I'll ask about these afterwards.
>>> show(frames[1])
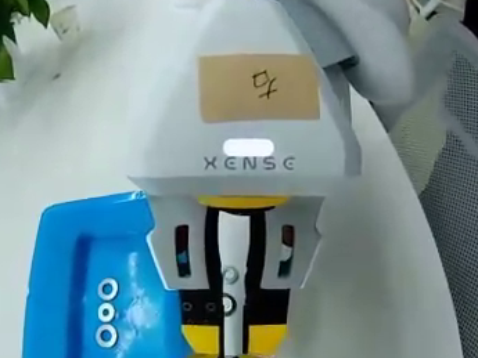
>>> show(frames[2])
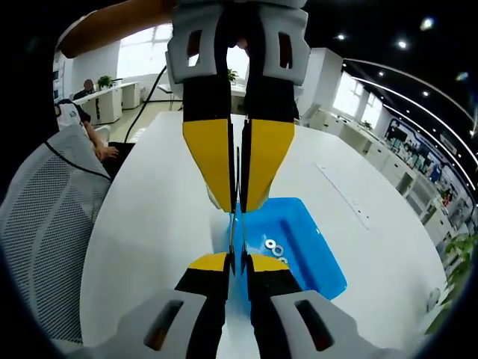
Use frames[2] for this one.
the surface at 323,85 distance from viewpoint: 327.8 cm
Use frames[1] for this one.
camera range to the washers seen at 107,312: 20.4 cm
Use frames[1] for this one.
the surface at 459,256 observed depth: 25.1 cm
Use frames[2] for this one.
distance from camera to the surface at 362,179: 50.8 cm
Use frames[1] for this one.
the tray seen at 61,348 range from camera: 17.5 cm
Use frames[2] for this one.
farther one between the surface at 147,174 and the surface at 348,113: the surface at 348,113
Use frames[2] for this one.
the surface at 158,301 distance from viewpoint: 4.6 cm
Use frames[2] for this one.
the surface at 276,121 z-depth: 6.8 cm
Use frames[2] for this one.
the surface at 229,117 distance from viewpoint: 6.7 cm
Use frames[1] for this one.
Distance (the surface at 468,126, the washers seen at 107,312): 40.4 cm
